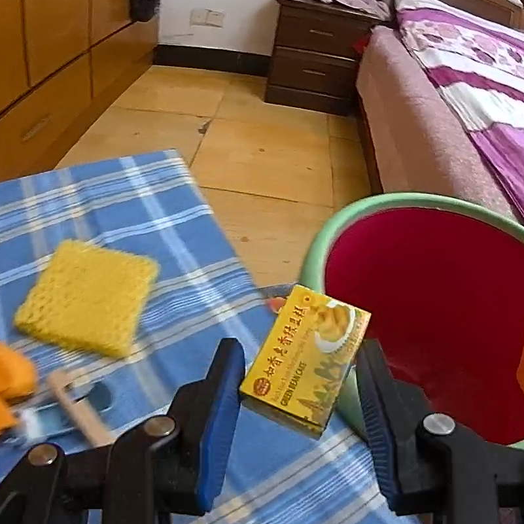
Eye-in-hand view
From the viewpoint of this photo, the yellow box at (x=296, y=376) is 10.5cm away.
The physical width of the yellow box at (x=296, y=376) comes out to 2.4cm.
Seen from the camera, of the nightstand at (x=314, y=63) and the small wooden stick at (x=82, y=415) the further one is the nightstand.
